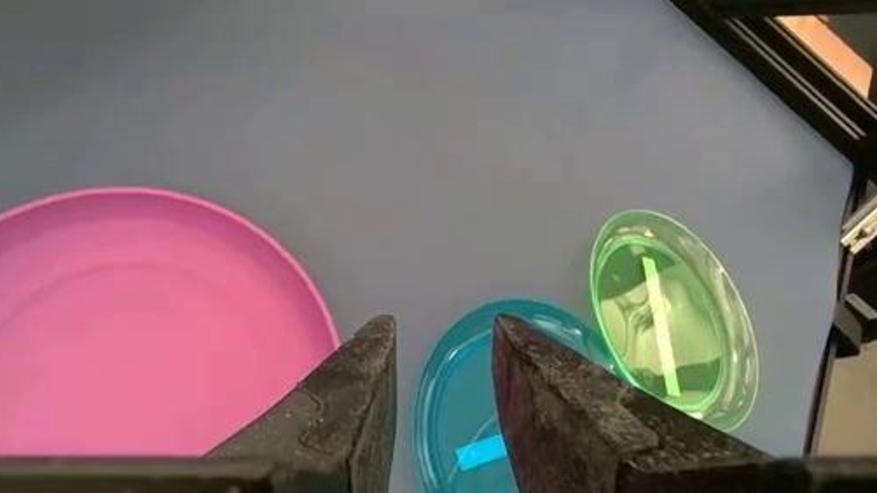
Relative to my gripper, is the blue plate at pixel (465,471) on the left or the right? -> From the hand's current position, the blue plate at pixel (465,471) is to the right.
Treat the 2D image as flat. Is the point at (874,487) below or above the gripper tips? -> The point at (874,487) appears below the gripper tips in the 2D image.
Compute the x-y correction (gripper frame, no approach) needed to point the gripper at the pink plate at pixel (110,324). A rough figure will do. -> To line the gripper up with the pink plate at pixel (110,324) in its own frame, it should move 14 cm to the left and 6 cm down.
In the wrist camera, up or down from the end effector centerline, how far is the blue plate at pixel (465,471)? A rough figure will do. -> In the wrist view, the vertical jog that puts the tool tip in line with the blue plate at pixel (465,471) is 16 cm down.
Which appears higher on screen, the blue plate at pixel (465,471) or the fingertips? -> The fingertips are higher in the photo.
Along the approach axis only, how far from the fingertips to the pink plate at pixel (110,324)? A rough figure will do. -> For the fingertips to be even with the pink plate at pixel (110,324), the arm must advance 13 cm.
